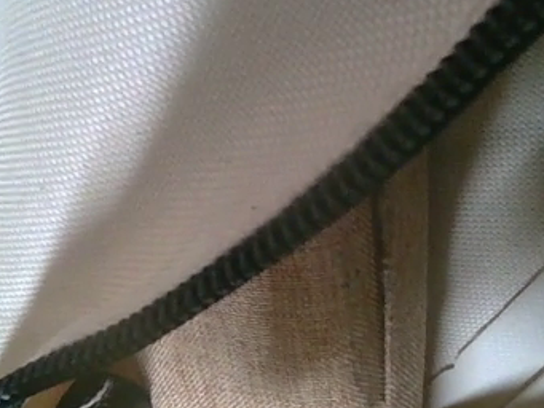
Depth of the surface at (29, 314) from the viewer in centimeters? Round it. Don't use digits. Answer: Nine centimetres
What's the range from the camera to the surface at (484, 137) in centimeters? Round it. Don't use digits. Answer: Eight centimetres
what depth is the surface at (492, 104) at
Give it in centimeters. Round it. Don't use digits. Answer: Eight centimetres
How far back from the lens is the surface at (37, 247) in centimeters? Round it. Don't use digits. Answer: Nine centimetres
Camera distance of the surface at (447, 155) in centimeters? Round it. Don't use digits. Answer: Eight centimetres
